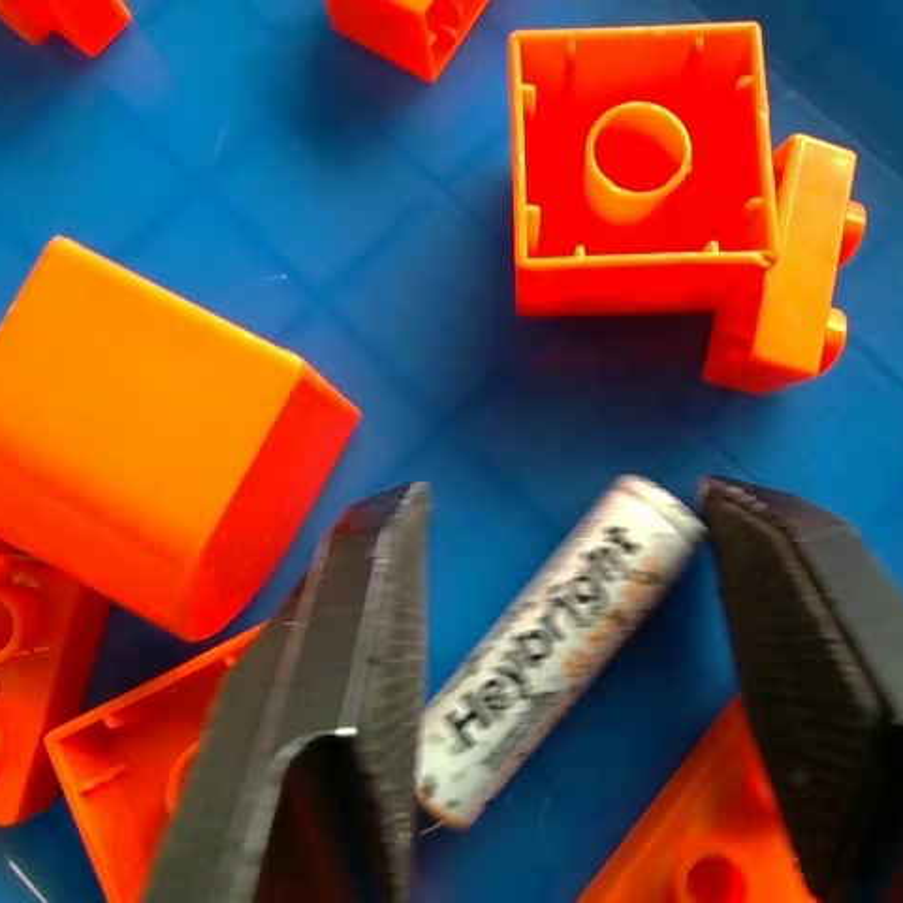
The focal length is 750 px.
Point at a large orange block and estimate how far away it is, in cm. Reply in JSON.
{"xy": [126, 435], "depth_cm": 8.5}
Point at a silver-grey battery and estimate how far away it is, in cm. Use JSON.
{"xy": [548, 670], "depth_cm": 9.3}
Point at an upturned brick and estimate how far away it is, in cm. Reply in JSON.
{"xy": [644, 160], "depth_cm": 10.2}
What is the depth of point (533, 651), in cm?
9.3
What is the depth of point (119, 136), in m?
0.127
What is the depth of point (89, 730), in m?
0.098
